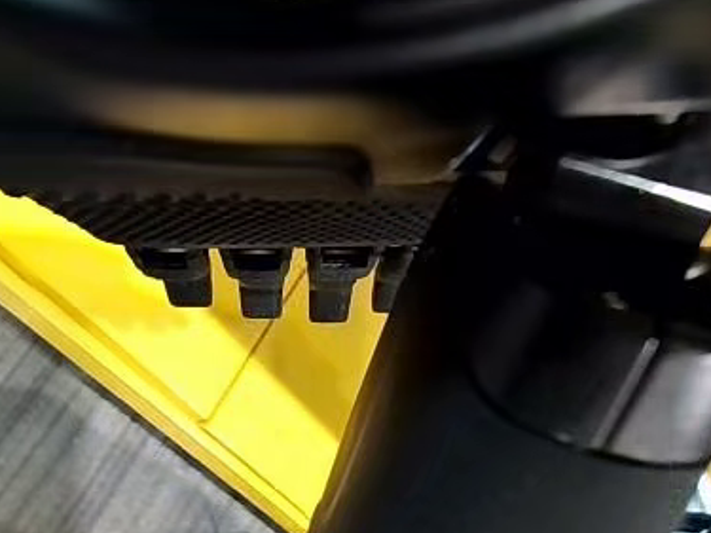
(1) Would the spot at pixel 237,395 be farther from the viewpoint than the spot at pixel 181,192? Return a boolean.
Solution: true
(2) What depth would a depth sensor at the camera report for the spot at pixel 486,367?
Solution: 68 millimeters
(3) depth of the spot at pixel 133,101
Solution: 60 millimeters
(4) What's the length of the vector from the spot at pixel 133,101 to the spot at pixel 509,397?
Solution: 52 millimeters
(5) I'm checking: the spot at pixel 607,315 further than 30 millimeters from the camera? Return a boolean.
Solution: true
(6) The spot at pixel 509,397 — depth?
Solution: 67 millimeters
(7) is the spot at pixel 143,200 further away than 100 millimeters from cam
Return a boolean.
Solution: false
